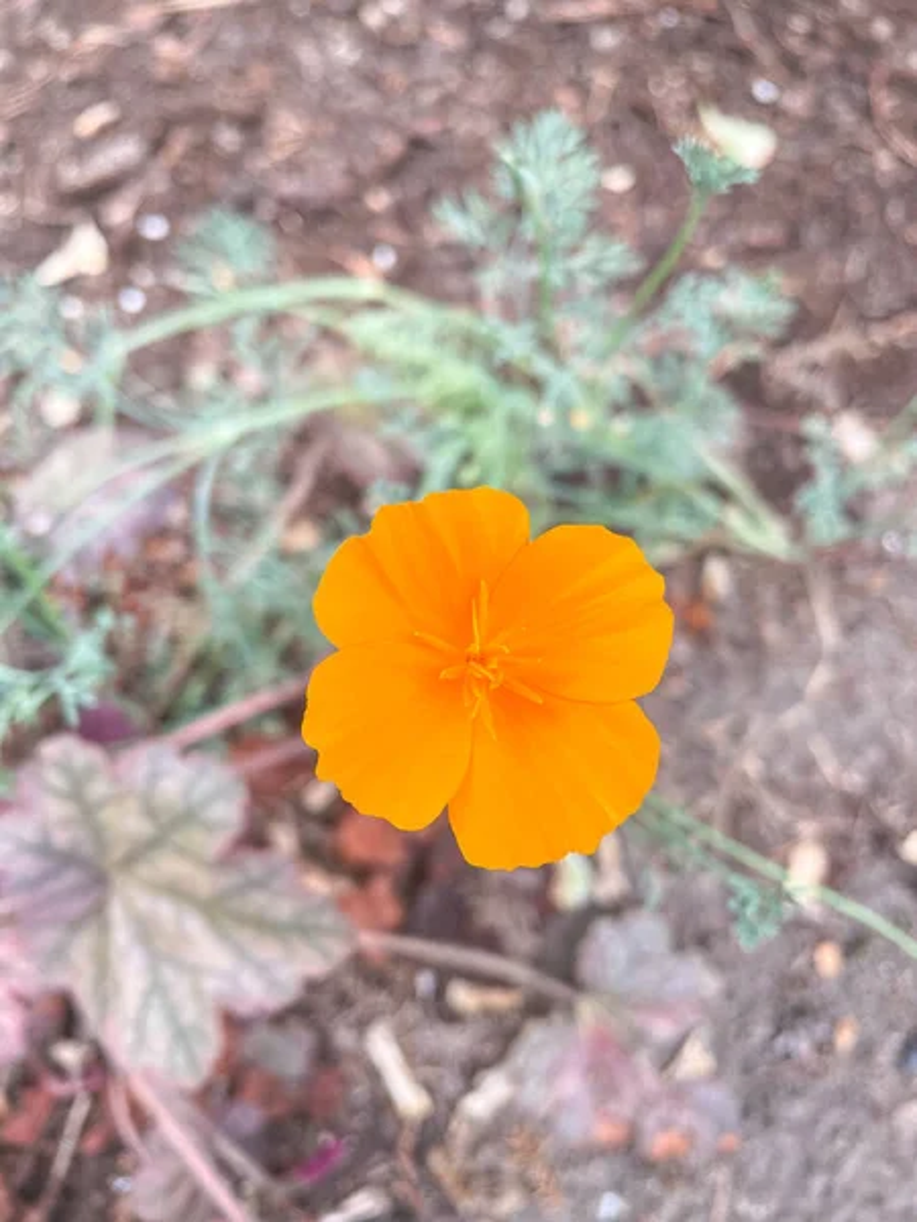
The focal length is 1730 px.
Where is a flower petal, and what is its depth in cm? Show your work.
Pixel: (420, 567)
Opposite edges: (318, 626), (524, 506)
Apparent size = sqrt((524 - 318)^2 + (626 - 506)^2) = 238 px
True size: about 3.7 cm
Distance = focal length * true size / apparent size = 1730 * 3.7 / 238 = 26.9 cm
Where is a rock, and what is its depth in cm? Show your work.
Pixel: (100, 165)
Opposite edges: (58, 188), (147, 141)
Apparent size = sqrt((147 - 58)^2 + (188 - 141)^2) = 101 px
True size: about 2.4 cm
Distance = focal length * true size / apparent size = 1730 * 2.4 / 101 = 41.1 cm
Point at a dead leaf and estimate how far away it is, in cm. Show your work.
Pixel: (88, 504)
Opposite edges: (33, 538), (145, 440)
Apparent size = sqrt((145 - 33)^2 + (538 - 440)^2) = 149 px
True size: about 3.2 cm
Distance = focal length * true size / apparent size = 1730 * 3.2 / 149 = 37.2 cm
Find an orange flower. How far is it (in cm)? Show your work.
Pixel: (490, 675)
Opposite edges: (359, 536), (620, 821)
Apparent size = sqrt((620 - 359)^2 + (821 - 536)^2) = 386 px
True size: about 6.0 cm
Distance = focal length * true size / apparent size = 1730 * 6.0 / 386 = 26.9 cm
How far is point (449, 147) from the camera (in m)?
0.41
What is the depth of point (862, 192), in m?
0.41
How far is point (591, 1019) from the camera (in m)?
0.35
